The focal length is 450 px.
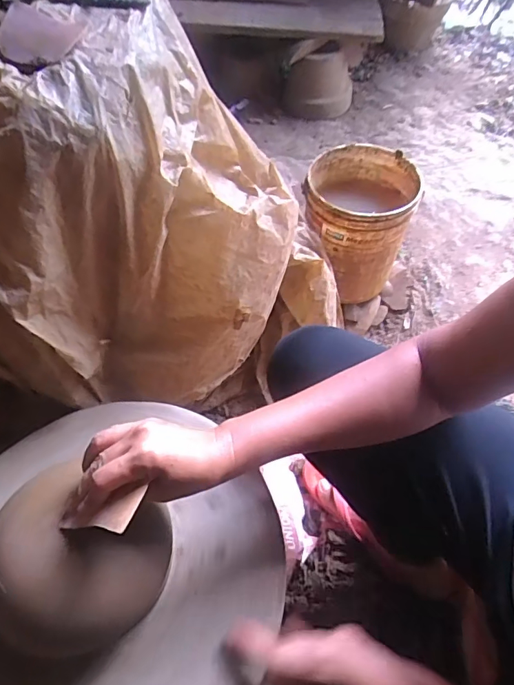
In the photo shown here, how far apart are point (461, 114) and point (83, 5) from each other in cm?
108.6

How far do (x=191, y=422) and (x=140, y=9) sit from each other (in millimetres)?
419

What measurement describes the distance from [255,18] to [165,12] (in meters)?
0.81

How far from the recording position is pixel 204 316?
1.812 ft

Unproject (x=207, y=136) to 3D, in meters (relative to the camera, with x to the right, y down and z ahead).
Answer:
(-0.054, -0.227, 0.493)

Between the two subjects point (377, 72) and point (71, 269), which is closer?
point (71, 269)

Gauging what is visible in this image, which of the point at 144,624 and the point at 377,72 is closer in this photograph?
the point at 144,624

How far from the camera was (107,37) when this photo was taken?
380mm

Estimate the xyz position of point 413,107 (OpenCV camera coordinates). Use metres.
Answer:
(0.411, -0.617, 1.174)

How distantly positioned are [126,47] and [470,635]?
0.70m

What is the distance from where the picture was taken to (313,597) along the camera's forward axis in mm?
612

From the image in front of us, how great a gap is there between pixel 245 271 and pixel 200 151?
0.464 ft

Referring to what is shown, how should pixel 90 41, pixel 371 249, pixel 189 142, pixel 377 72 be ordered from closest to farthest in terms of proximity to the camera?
pixel 90 41 → pixel 189 142 → pixel 371 249 → pixel 377 72

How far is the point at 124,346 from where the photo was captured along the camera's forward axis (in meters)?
0.55

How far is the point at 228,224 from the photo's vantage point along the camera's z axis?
0.48 metres

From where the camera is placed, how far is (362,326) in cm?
80.3

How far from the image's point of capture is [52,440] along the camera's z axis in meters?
0.53

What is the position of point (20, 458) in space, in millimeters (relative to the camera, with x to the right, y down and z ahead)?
(-271, 133, 512)

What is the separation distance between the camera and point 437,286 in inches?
34.40

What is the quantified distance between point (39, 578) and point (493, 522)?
38.0cm

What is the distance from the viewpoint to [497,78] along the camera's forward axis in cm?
126.2

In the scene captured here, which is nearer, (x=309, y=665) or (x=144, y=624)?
(x=309, y=665)

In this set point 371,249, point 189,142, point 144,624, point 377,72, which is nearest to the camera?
point 144,624
